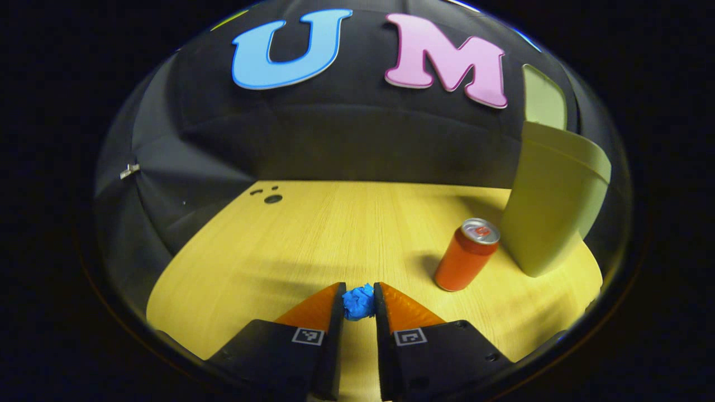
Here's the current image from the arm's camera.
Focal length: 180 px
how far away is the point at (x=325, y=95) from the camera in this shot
33.2 cm.
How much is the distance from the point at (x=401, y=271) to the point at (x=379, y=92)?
41.8 cm.
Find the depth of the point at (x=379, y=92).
32.8 cm.
